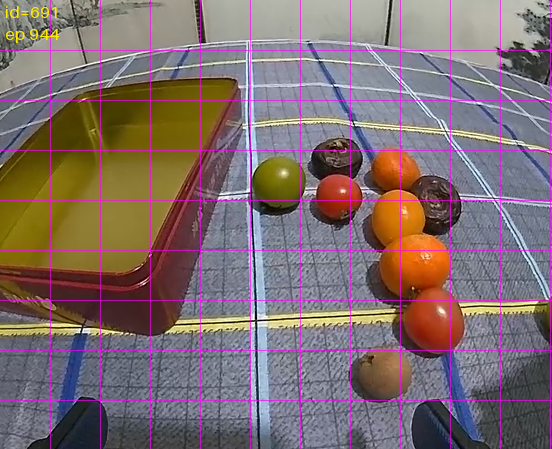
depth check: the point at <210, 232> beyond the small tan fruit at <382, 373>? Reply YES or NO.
YES
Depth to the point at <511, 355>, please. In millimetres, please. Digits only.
169
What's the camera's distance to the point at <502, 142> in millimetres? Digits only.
356
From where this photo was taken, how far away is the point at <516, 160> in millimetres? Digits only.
331
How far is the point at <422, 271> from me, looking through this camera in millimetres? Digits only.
175
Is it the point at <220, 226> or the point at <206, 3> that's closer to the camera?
point at <220, 226>
